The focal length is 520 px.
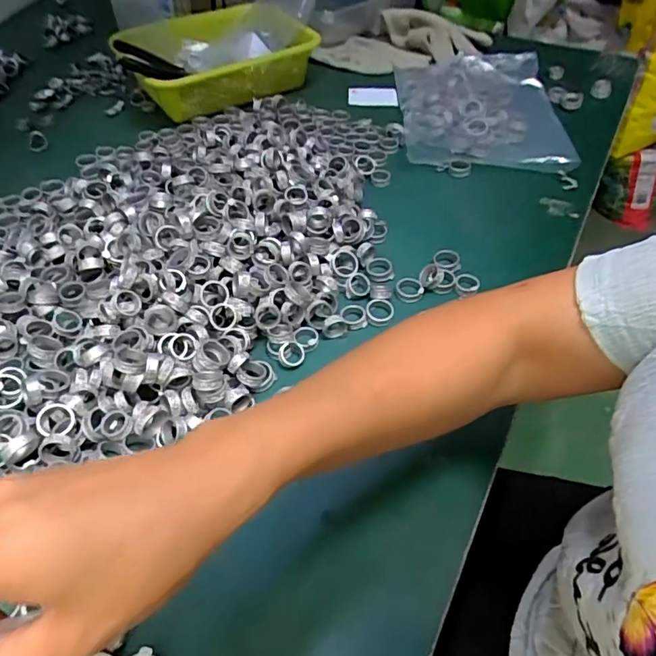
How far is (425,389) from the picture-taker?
0.261 metres

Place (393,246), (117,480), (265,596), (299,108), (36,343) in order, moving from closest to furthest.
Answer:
(117,480) < (265,596) < (36,343) < (393,246) < (299,108)

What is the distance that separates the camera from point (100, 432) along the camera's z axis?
39.9 cm

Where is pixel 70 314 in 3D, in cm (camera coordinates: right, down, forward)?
(-23.9, -1.3, 48.2)

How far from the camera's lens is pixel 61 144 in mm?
714

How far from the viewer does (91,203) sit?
592mm

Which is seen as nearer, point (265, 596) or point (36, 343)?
point (265, 596)

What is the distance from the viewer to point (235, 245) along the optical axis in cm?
48.8

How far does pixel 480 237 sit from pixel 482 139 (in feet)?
0.581

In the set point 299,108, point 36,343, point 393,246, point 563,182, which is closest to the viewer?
point 36,343

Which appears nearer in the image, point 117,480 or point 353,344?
point 117,480

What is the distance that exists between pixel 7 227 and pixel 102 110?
28.9 centimetres

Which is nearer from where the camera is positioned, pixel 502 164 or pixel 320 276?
pixel 320 276

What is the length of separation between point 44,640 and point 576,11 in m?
1.879

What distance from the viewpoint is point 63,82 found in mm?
824

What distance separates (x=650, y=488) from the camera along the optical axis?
0.223 m

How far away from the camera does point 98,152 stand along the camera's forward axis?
67.7cm

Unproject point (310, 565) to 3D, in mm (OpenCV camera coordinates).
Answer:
(-12, 164, 358)

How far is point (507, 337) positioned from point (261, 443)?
158 mm

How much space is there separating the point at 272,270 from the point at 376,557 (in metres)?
0.261

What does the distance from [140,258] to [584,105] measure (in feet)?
2.102

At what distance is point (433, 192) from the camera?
62.5cm

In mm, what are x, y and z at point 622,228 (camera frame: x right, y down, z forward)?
(975, -329, 1715)
